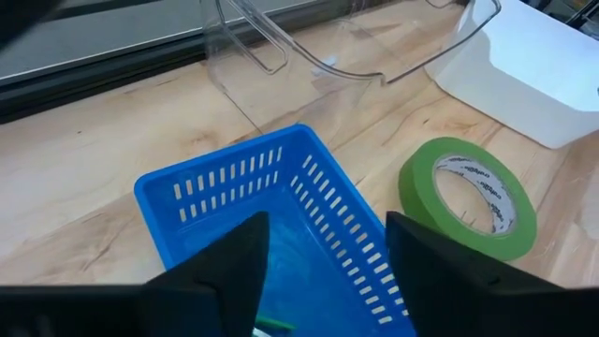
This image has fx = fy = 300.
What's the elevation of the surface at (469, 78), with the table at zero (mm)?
30

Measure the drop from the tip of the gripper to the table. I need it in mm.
109

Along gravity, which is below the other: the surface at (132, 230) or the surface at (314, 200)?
surface at (132, 230)

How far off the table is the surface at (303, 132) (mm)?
57

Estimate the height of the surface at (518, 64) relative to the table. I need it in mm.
20

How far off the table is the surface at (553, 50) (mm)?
54

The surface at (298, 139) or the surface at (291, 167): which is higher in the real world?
surface at (298, 139)

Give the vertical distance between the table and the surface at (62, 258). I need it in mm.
0

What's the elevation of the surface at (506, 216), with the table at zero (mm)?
15

